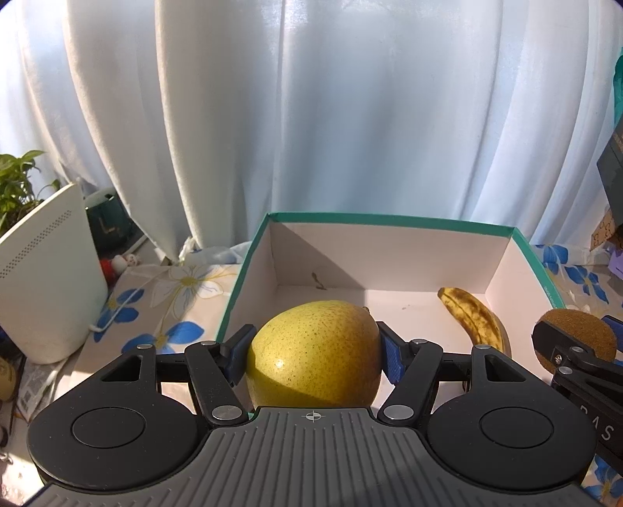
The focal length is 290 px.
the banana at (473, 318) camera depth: 277 mm
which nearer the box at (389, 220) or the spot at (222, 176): The box at (389, 220)
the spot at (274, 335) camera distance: 109 mm
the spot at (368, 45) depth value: 283 mm
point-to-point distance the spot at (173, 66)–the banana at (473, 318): 442 mm
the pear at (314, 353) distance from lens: 100 mm
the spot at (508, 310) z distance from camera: 282 mm
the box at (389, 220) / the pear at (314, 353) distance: 222 mm
